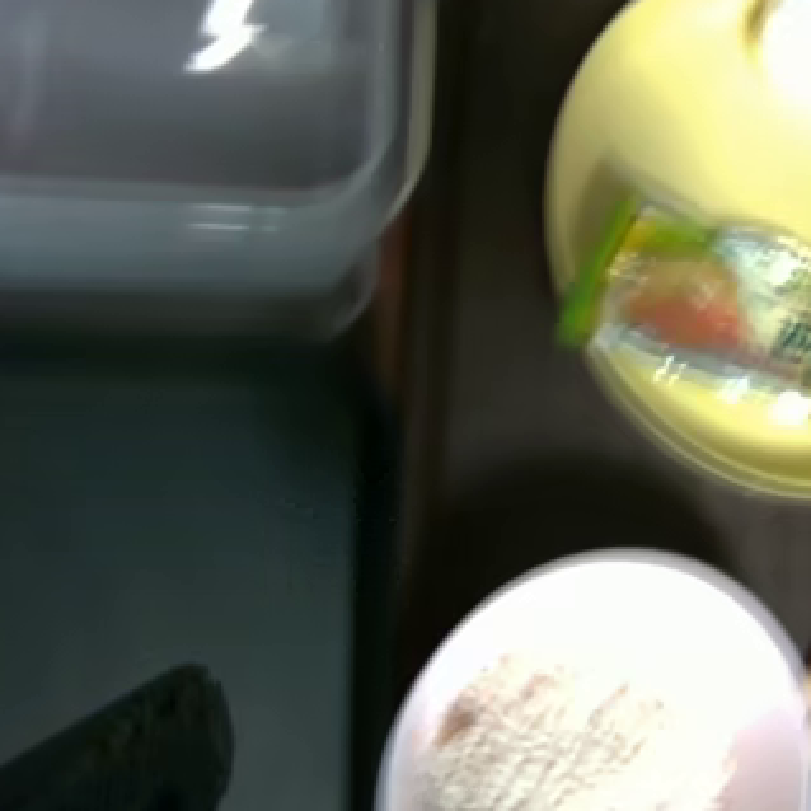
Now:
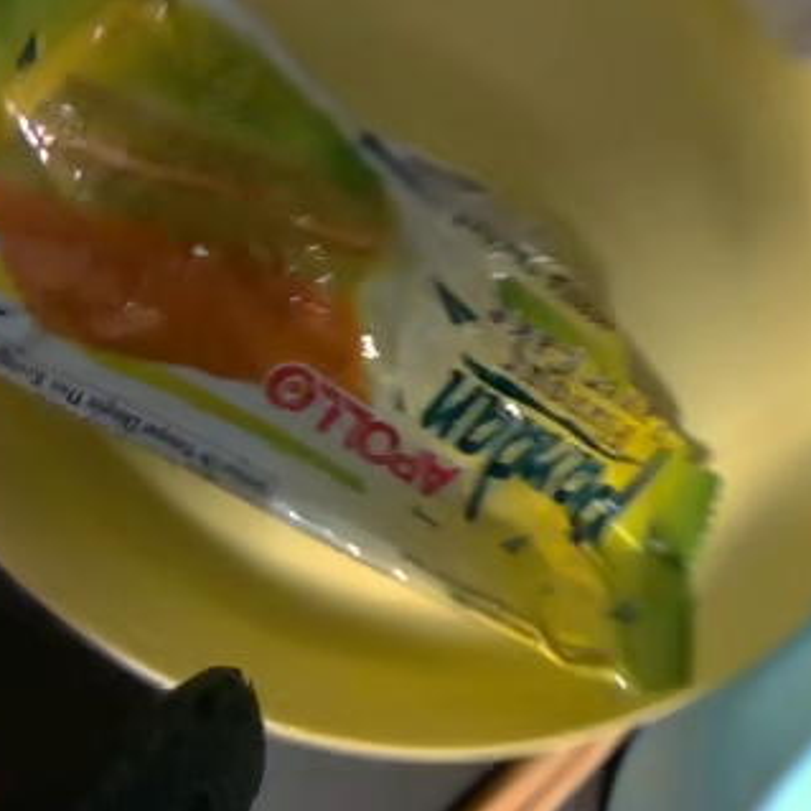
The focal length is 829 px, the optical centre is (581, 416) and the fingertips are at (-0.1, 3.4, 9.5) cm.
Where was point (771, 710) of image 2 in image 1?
out of view
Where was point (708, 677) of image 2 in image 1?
out of view
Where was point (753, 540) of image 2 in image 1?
out of view
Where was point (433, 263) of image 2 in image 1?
[752, 284]
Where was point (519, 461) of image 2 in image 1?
out of view
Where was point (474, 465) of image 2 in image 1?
[804, 364]
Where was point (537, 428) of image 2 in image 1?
out of view
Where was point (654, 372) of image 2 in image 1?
out of view
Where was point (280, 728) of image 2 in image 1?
[792, 494]
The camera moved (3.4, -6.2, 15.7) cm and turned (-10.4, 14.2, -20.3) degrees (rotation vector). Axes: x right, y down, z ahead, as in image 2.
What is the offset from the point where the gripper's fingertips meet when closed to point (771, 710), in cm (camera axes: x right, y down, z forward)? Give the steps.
In image 1: out of view, so can't triangulate
Depth by eye ≈ 15.2 cm
Right of the camera = (x - centre x) × depth / focal length = (771 - 581) × 15.2 / 829 = 3.5 cm
Down from the camera = (y - centre y) × depth / focal length = (710 - 416) × 15.2 / 829 = 5.4 cm
From the fingertips = (right, down, depth) - fingertips = (3.5, 5.4, 15.2) - (-0.1, 3.4, 9.5) = (3.6, 2.0, 5.7) cm
If I closed now, would that point be between the fingertips? no
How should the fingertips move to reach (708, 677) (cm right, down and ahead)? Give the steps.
In image 1: out of view, so can't triangulate
Depth by eye ≈ 16.0 cm
Right of the camera = (x - centre x) × depth / focal length = (708 - 581) × 16.0 / 829 = 2.5 cm
Down from the camera = (y - centre y) × depth / focal length = (677 - 416) × 16.0 / 829 = 5.0 cm
From the fingertips = (right, down, depth) - fingertips = (2.5, 5.0, 16.0) - (-0.1, 3.4, 9.5) = (2.6, 1.6, 6.5) cm
If I closed now, would that point be between the fingertips? no
